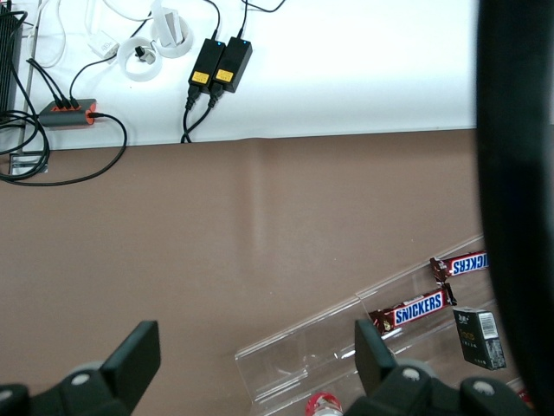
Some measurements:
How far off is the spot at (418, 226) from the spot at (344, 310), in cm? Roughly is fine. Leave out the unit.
20
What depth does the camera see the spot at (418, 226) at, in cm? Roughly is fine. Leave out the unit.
61
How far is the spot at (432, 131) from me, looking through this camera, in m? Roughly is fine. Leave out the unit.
0.68
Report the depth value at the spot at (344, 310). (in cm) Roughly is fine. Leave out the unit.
56
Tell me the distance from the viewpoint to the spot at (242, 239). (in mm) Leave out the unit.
602
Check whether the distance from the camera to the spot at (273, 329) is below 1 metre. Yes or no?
yes
